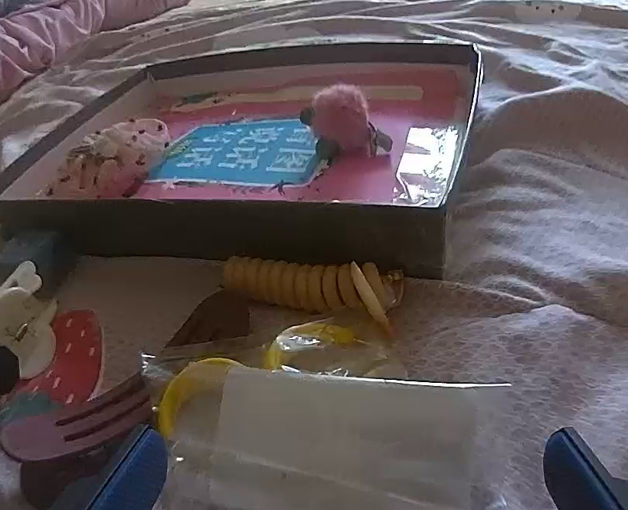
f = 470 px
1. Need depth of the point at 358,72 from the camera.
0.353m
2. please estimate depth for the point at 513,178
0.231m
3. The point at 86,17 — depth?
0.933m
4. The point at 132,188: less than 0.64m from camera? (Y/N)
Y
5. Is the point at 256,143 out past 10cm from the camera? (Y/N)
Y
